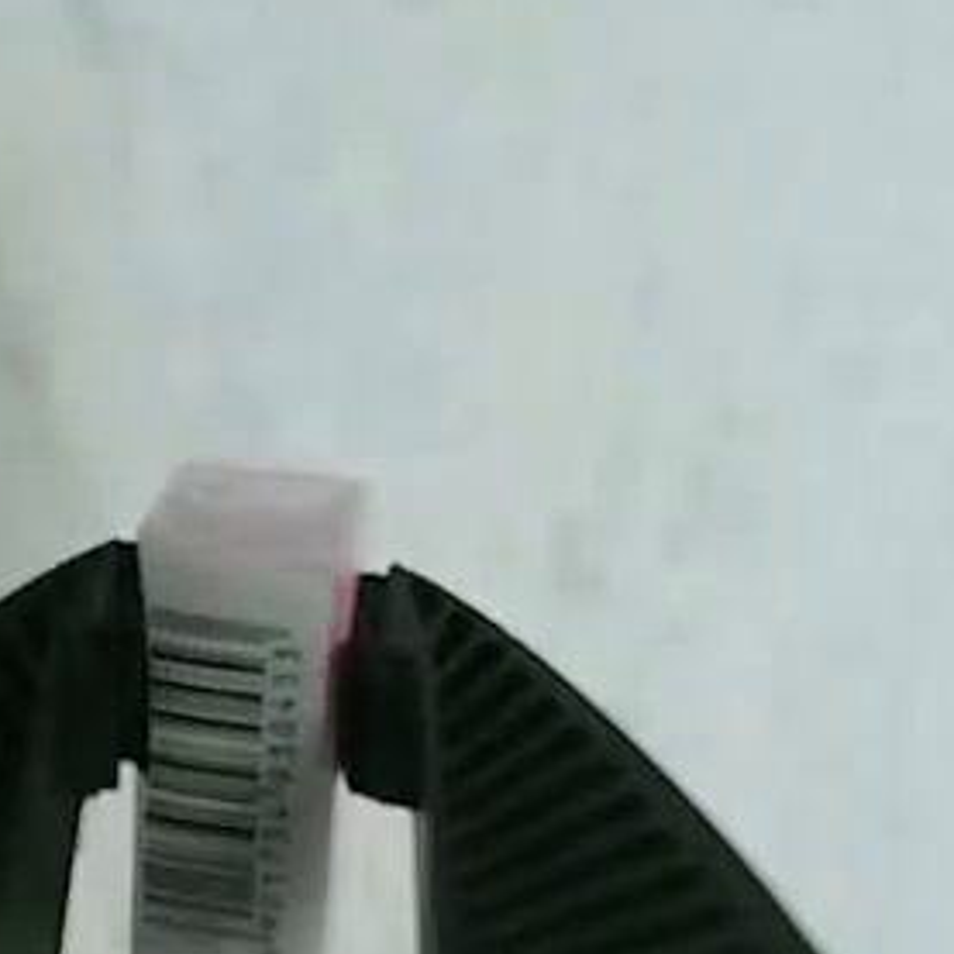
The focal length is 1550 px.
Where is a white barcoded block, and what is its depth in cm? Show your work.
Location: (225, 900)
Edge pixels: (137, 819), (333, 834)
Size in pixels = √((333 - 137)² + (834 - 819)²) = 197 px
Physical size ≈ 1.7 cm
Depth = focal length · physical size / size in pixels = 1550 · 1.7 / 197 = 13.4 cm
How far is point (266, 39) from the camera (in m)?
0.223
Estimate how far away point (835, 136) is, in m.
0.225
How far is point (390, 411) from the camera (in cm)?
22.3
